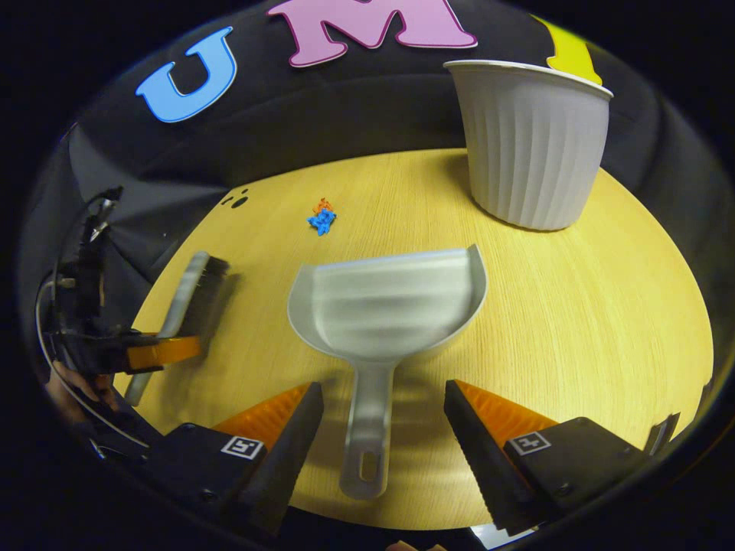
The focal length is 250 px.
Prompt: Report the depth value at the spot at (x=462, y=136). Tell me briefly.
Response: From where the picture was taken, the spot at (x=462, y=136) is about 46.5 centimetres away.

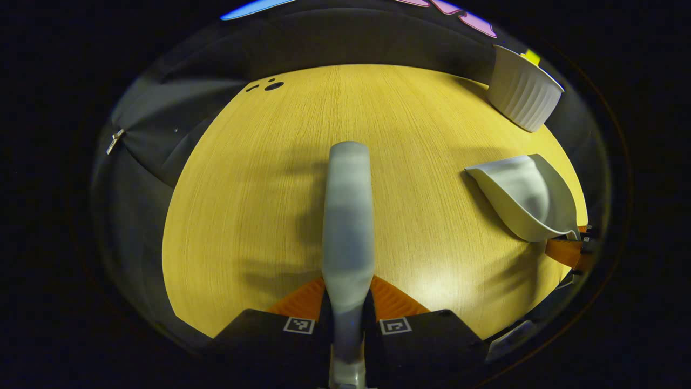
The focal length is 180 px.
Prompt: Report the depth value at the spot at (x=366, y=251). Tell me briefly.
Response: From where the picture was taken, the spot at (x=366, y=251) is about 11.2 centimetres away.

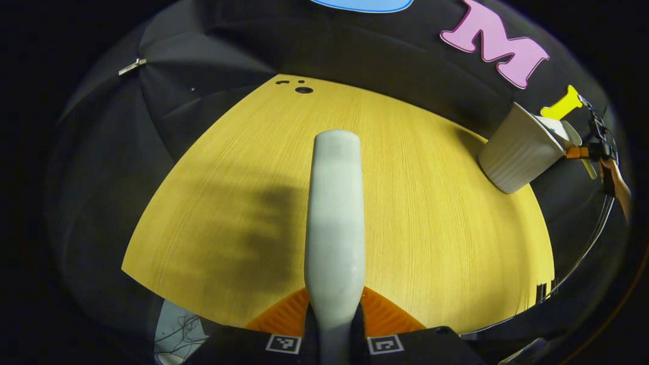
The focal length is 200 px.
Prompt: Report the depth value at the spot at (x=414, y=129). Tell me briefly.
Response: From where the picture was taken, the spot at (x=414, y=129) is about 49.1 centimetres away.

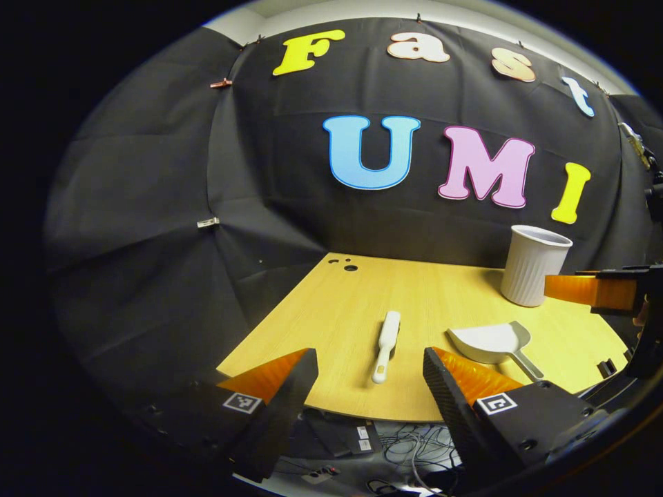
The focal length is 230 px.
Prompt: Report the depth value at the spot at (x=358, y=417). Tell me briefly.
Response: From where the picture was taken, the spot at (x=358, y=417) is about 26.9 centimetres away.

